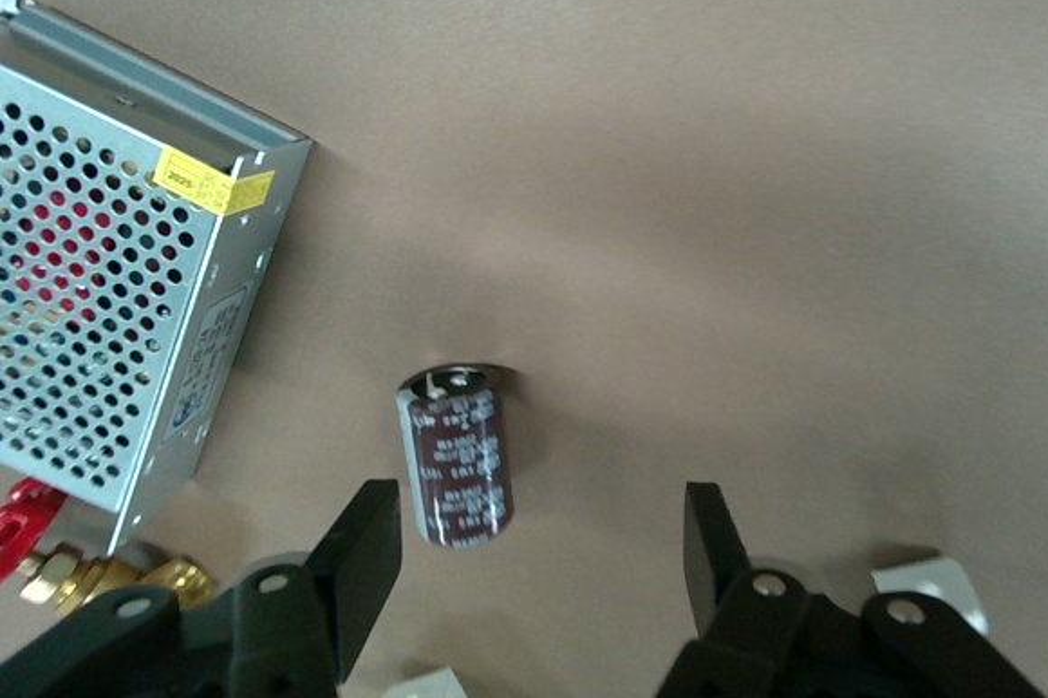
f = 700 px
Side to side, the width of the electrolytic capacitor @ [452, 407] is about 0.027 metres.
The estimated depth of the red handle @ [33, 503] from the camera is 0.219 metres.
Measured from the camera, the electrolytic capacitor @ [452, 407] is 0.192 metres away.
